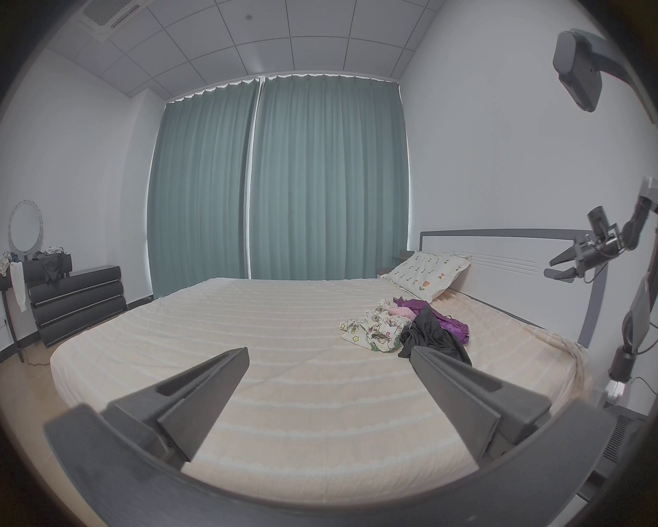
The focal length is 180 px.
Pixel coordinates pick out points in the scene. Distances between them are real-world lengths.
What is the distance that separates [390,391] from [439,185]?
60.88 inches

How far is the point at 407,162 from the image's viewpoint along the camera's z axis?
1.772 metres

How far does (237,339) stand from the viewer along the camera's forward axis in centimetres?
58.9

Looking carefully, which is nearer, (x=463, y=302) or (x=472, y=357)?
(x=472, y=357)

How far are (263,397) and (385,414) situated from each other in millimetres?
282

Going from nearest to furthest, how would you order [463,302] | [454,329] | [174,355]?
1. [174,355]
2. [454,329]
3. [463,302]

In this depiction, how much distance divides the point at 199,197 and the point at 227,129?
873mm

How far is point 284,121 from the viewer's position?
1.668 meters

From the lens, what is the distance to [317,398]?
0.357 m

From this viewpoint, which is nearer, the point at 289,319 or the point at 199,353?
the point at 199,353

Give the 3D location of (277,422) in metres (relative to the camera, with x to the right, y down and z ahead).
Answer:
(-0.105, 0.327, 0.281)

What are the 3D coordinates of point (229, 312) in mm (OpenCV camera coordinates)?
(-506, 249, 825)

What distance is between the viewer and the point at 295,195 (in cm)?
179.9

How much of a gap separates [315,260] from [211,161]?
1.708 m

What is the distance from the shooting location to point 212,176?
67.17 inches

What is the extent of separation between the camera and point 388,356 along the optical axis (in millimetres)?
513

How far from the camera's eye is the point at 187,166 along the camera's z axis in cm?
166.1

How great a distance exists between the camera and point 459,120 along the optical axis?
2.910 ft

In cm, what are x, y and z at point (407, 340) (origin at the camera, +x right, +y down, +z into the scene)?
(25.7, 24.8, 51.9)

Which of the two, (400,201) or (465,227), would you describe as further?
(400,201)

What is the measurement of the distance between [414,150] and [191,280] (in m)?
2.989

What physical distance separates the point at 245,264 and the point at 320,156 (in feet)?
4.671

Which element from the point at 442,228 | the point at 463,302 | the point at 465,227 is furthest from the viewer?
the point at 442,228
